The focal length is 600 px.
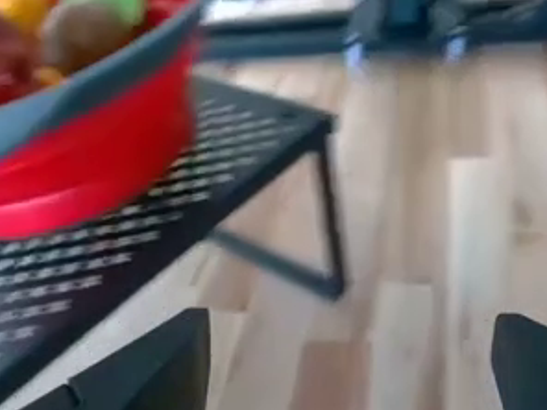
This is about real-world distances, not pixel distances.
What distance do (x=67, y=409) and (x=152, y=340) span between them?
0.023 metres

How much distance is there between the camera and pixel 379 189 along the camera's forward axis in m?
0.482

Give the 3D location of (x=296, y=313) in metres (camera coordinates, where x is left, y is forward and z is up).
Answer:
(-0.016, 0.396, -0.072)

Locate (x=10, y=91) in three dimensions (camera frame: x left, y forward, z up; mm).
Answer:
(99, 233, 43)

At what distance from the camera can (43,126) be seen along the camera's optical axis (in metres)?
0.198

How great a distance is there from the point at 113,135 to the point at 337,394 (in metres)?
0.198

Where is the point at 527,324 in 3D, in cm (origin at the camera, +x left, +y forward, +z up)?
(-4.2, 9.6, -2.0)

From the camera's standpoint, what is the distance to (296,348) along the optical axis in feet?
1.226

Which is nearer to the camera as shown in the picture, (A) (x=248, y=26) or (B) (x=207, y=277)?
(B) (x=207, y=277)

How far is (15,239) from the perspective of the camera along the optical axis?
11.17 inches

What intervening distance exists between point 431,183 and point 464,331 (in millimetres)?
151

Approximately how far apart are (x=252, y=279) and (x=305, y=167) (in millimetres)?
138

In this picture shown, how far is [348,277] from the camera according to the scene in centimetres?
39.5

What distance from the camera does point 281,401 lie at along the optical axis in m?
0.345

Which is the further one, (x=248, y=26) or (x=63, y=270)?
(x=248, y=26)

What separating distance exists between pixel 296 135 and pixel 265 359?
5.76 inches

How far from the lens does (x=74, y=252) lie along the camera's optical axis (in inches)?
10.51

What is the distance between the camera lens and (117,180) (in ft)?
0.852

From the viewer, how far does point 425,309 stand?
37.9cm

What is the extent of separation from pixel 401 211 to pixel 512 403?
0.369 m

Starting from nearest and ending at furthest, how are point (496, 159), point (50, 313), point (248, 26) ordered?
point (50, 313) < point (496, 159) < point (248, 26)

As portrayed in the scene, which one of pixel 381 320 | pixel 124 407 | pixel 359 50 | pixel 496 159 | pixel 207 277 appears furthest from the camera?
pixel 359 50

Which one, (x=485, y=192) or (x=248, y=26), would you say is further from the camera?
(x=248, y=26)
